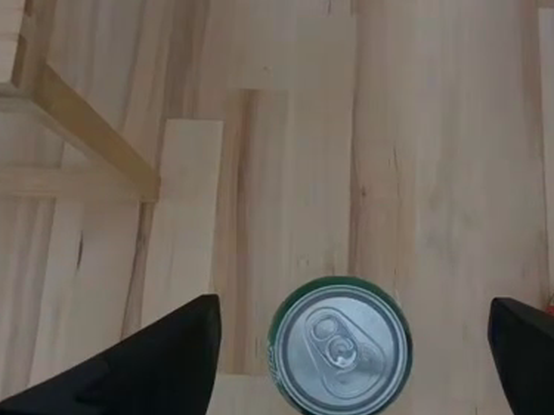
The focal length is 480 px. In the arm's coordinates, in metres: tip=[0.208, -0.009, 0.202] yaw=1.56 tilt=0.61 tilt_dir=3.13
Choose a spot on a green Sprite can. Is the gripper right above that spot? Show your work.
Green Sprite can: pixel (339, 337)
Spot straight below the gripper: (351, 344)
Error right in the picture ≈ -0.005 m
Error up in the picture ≈ 0.003 m
Picture right, in the arm's axes = (cos(yaw), sin(yaw)) = (cos(1.56), sin(1.56)) = (0.011, 1.000)
Picture up, in the arm's axes = (-sin(yaw), cos(yaw)) = (-1.000, 0.011)
Move = error right * picture right + error up * picture up = -0.005 * (0.011, 1.000) + 0.003 * (-1.000, 0.011) = (-0.003, -0.005) m
Target = tip + move = (0.208, -0.009) + (-0.003, -0.005) = (0.205, -0.014) m
Distance to move = sqrt((-0.003)^2 + (-0.005)^2) = 0.006 m
Lined up (within 0.02 m)? 0.006 < 0.02, so yes
